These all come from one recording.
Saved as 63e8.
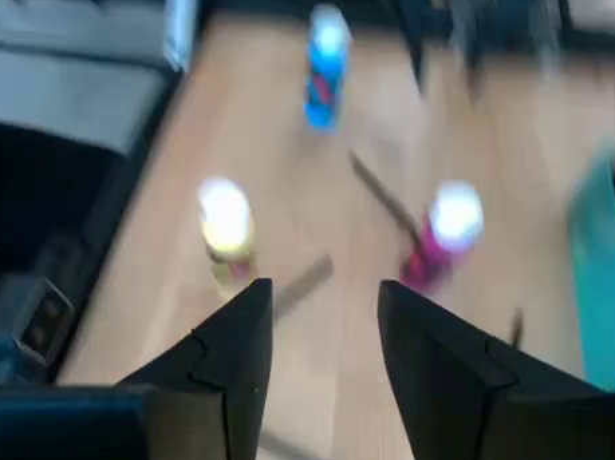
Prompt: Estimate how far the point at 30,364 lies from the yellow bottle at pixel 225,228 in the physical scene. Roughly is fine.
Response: Looks like 16 centimeters.

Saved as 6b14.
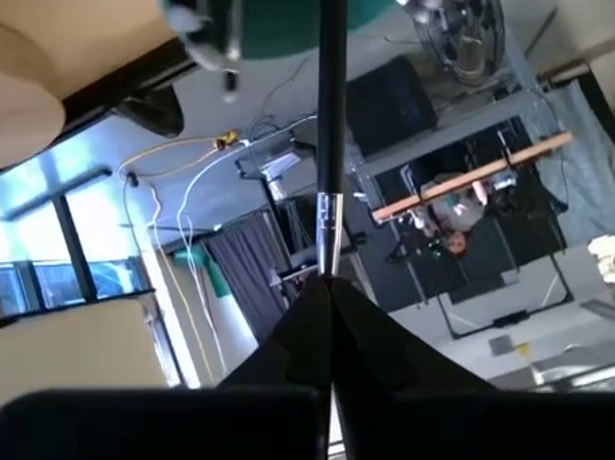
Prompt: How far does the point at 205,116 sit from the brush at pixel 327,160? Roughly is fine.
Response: 242 centimeters or so.

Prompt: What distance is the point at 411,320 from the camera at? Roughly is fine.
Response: Looks like 393 centimeters.

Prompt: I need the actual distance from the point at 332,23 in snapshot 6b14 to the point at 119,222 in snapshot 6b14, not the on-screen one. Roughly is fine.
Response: I get 383 centimeters.

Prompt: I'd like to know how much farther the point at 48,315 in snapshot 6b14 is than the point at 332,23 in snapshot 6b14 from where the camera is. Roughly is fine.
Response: The point at 48,315 in snapshot 6b14 sits 10 centimeters further back.

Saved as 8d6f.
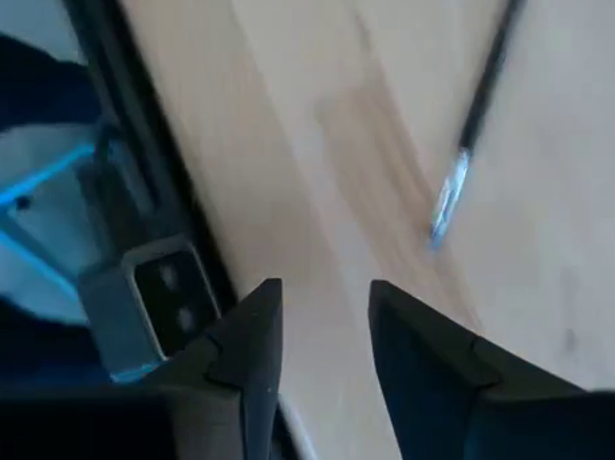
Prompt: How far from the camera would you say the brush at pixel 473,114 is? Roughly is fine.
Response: About 17 centimeters.

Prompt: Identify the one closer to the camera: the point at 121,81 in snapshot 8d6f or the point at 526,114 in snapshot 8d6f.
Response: The point at 526,114 in snapshot 8d6f is closer.

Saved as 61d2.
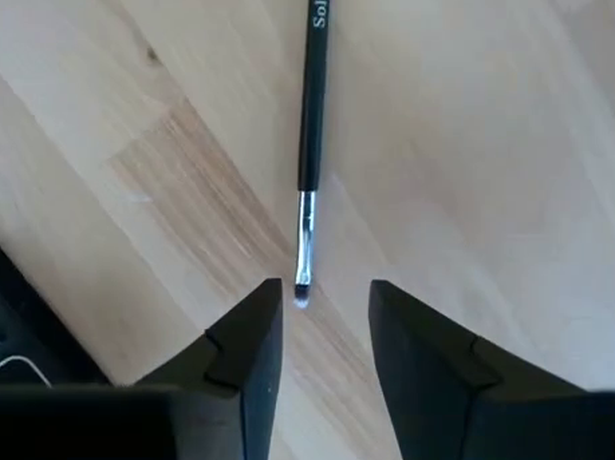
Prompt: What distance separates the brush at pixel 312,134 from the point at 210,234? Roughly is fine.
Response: I'd say 5 centimeters.

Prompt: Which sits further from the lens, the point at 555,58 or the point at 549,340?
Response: The point at 549,340, by depth.

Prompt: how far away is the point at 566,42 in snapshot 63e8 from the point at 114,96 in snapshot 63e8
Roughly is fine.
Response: Roughly 152 centimeters in a straight line.

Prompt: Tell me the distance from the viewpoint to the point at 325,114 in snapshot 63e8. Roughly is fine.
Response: Depth: 43 centimeters.

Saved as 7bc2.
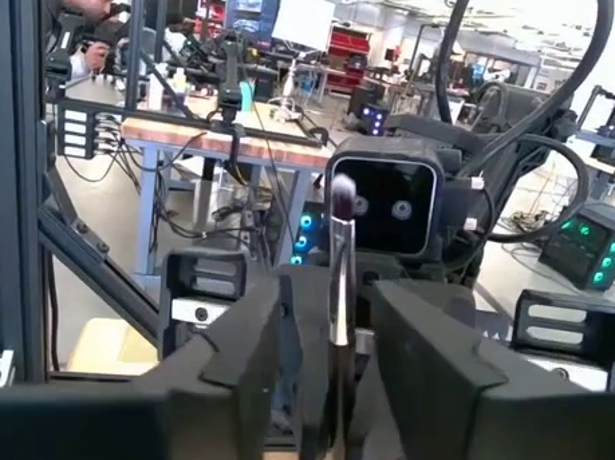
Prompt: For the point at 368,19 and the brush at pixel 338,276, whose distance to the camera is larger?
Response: The point at 368,19, by depth.

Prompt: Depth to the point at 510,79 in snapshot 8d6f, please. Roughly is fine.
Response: I'd say 17 centimeters.

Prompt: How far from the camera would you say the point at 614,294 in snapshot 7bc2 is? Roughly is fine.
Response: 315 centimeters or so.

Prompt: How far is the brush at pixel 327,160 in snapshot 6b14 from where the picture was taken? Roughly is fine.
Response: Estimated at 11 centimeters.

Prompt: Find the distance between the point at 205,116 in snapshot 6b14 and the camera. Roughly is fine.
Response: It's about 238 centimeters away.

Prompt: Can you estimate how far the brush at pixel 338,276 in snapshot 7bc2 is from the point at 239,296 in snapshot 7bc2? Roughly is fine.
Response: It comes to 11 centimeters.

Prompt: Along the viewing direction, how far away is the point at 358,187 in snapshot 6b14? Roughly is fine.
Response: Somewhere near 306 centimeters.

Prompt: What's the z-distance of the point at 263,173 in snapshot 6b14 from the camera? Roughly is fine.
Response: Looks like 342 centimeters.

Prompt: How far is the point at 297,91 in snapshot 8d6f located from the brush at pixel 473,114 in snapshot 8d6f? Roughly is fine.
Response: 7 centimeters

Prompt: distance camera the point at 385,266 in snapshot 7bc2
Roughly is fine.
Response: About 19 centimeters.

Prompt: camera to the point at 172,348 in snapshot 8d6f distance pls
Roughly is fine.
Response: About 16 centimeters.

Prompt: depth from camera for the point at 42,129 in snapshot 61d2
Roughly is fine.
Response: Its depth is about 14 centimeters.

